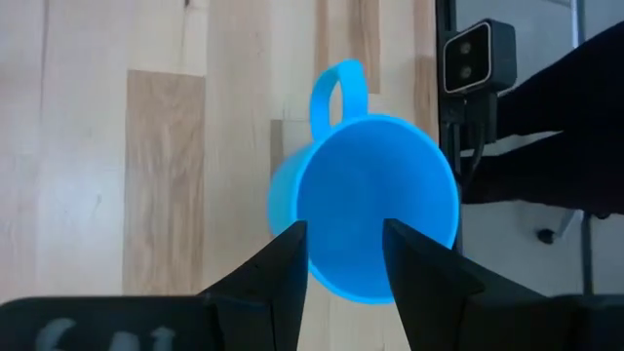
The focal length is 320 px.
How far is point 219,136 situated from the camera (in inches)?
8.31

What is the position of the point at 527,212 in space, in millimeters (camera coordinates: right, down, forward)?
(929, 145, 1367)

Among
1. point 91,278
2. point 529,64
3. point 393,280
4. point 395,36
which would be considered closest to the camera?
point 393,280

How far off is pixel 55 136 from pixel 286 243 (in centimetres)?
17.9

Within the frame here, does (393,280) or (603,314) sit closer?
(603,314)

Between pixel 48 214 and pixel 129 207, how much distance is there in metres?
0.041

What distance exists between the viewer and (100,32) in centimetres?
19.2

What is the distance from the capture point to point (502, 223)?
1.319 meters

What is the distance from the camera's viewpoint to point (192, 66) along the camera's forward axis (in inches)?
8.17

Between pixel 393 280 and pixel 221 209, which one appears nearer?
pixel 393 280

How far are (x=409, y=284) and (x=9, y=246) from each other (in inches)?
8.44

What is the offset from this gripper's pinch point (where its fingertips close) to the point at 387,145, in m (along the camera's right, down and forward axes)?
(0.029, -0.037, 0.060)

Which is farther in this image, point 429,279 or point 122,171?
point 122,171

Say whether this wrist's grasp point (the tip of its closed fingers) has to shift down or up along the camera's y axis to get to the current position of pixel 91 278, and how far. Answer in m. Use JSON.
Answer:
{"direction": "down", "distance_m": 0.040}

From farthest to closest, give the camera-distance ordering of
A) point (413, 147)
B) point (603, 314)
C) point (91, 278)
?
point (91, 278), point (413, 147), point (603, 314)

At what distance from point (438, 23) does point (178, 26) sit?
0.207 meters

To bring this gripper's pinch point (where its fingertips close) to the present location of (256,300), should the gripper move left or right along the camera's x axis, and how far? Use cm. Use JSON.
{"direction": "left", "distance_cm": 2.0}

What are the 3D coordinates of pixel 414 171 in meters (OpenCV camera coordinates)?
(0.054, -0.004, 0.172)

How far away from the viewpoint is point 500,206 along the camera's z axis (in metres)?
1.319

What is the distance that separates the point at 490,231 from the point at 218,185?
1.361 metres

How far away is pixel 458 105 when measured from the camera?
0.851 feet

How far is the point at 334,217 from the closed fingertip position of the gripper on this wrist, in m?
0.098

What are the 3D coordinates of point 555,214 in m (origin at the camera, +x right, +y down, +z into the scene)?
(1.088, 0.164, 1.417)

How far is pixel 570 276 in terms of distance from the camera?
143.5cm

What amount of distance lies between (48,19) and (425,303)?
0.246m

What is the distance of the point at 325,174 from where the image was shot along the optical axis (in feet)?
0.668

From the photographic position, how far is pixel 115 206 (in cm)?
19.0
